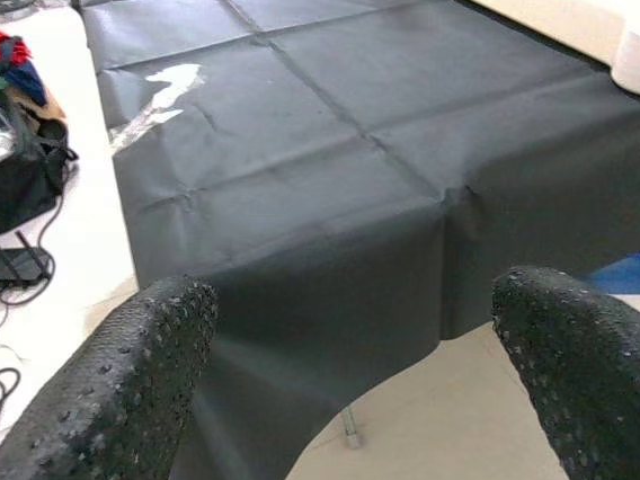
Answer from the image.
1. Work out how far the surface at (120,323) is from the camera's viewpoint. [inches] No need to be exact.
3 in
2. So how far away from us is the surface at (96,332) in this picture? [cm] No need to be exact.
7 cm
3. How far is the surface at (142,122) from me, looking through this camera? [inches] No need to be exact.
13 in
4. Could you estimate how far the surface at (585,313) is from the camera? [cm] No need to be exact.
7 cm
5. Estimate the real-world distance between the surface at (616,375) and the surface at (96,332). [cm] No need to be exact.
8 cm
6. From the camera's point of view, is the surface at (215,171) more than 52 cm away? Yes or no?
no
